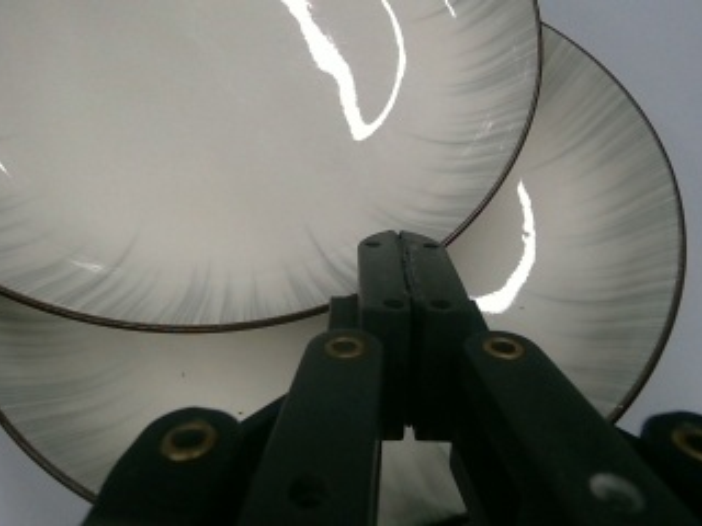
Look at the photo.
* **closer to viewer the point at x=477, y=261 vs the point at x=321, y=84:** point at x=477, y=261
* **closer to viewer the point at x=134, y=202 vs the point at x=290, y=53:** point at x=134, y=202
* **closer to viewer the point at x=472, y=193 vs the point at x=159, y=106:** point at x=472, y=193
* **the point at x=209, y=47 depth from viewpoint (centimetres):** 17.3
* **measured distance the point at x=472, y=193 to the point at x=477, y=261 (centimetres):** 2.1
